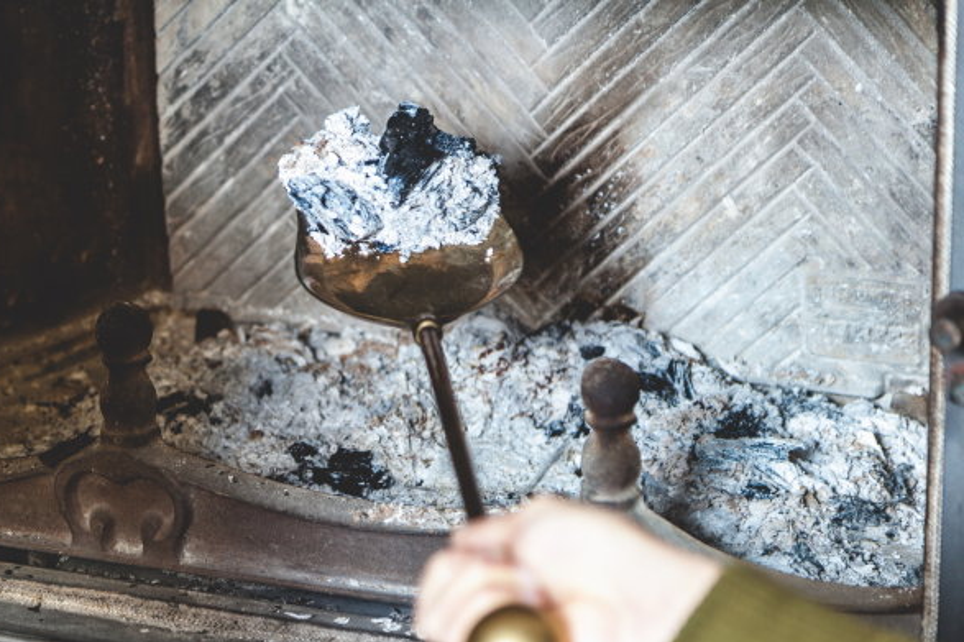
The camera sees the metal finial post at 610,435 at a depth of 590 mm.
Of the spot at 738,588 and the brass ash shovel at 429,304, the one in front from the camera's view is the spot at 738,588.
For the spot at 224,215 versus the spot at 693,58, closer to the camera is the spot at 693,58.
Along the camera's viewing axis, the spot at 729,529 is 712 mm out.
From the metal finial post at 610,435 to the brass ash shovel at 429,304 it is 146 mm.
